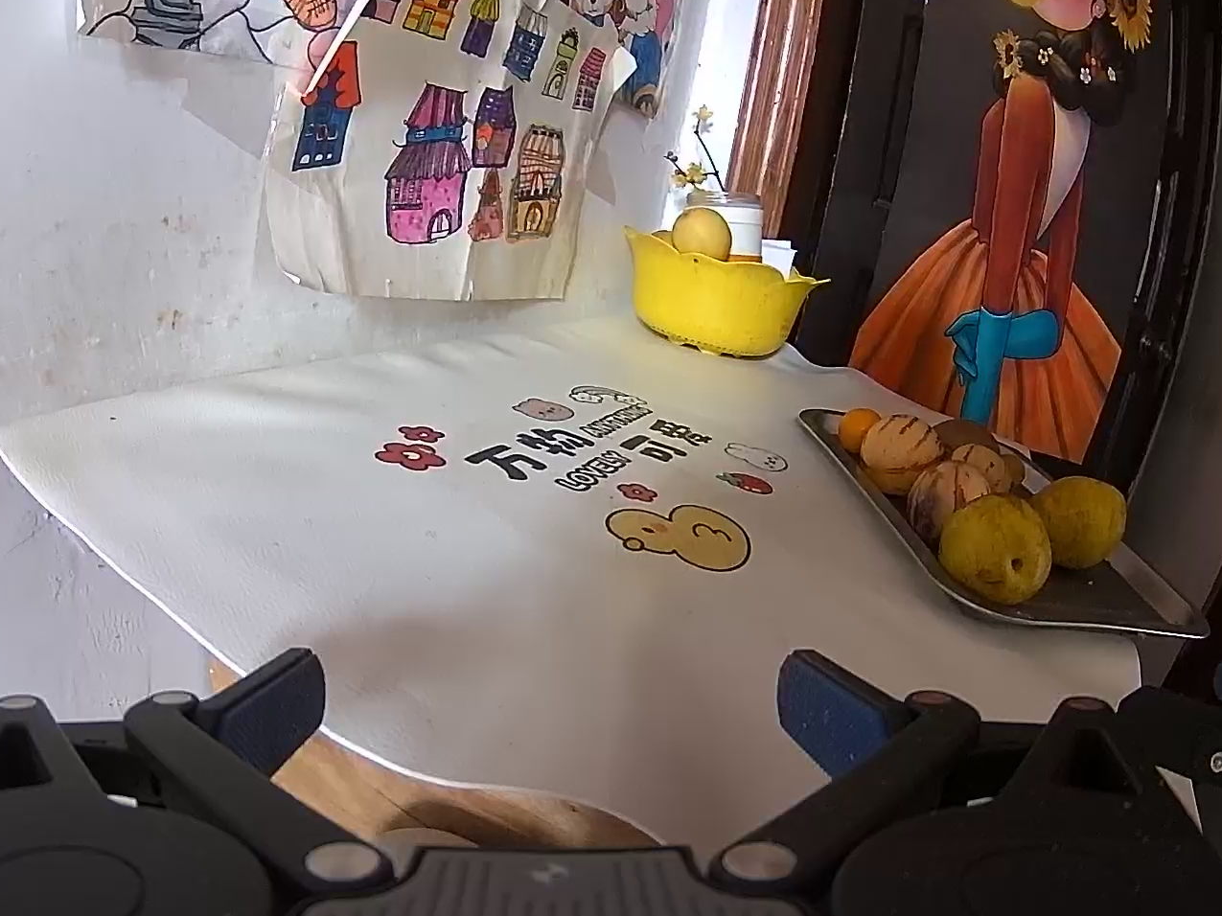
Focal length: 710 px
Q: Which half of the picture would contain the part of the metal tray at <1117, 595>, right or left, after a flip that keeps the left and right edges where they are?
A) right
B) left
A: A)
Q: If a crop mistakenly cut the part of the metal tray at <1117, 595> out of the photo, which half was kept, right or left?
A) right
B) left
A: B)
